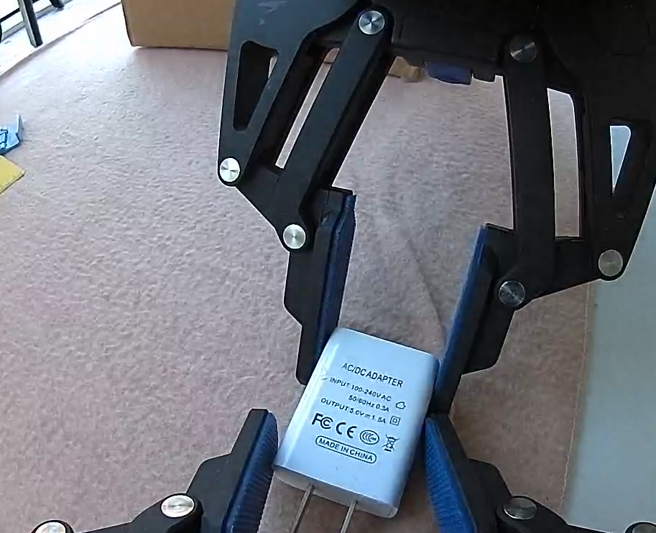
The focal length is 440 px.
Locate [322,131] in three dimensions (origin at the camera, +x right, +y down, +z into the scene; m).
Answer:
(-0.002, -0.037, 0.117)

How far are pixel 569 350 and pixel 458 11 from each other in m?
0.12

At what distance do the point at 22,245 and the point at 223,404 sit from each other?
0.463 feet

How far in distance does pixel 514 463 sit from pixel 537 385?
0.03 m

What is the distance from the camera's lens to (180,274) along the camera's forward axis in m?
0.17

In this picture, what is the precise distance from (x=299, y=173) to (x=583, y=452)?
0.420 ft

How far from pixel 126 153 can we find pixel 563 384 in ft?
0.79

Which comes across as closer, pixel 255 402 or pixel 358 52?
pixel 358 52

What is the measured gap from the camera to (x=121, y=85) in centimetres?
28.3

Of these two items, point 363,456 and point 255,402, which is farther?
point 255,402

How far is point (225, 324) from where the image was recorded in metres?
0.16

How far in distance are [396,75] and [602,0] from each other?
0.21 meters

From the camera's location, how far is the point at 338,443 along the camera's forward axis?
108 mm

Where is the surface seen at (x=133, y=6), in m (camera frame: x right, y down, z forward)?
(-0.160, -0.216, 0.295)

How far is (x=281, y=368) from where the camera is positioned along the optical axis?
14.5 cm

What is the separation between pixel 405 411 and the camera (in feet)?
0.38

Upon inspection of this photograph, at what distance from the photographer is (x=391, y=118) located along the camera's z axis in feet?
0.79

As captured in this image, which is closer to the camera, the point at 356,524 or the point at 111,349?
the point at 356,524

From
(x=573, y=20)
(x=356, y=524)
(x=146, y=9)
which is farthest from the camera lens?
(x=146, y=9)

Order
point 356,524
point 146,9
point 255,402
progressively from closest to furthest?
1. point 356,524
2. point 255,402
3. point 146,9

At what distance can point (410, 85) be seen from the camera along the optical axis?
0.878 feet

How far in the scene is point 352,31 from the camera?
0.11 m

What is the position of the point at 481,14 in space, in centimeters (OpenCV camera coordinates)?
(3.8, -6.6, 9.6)
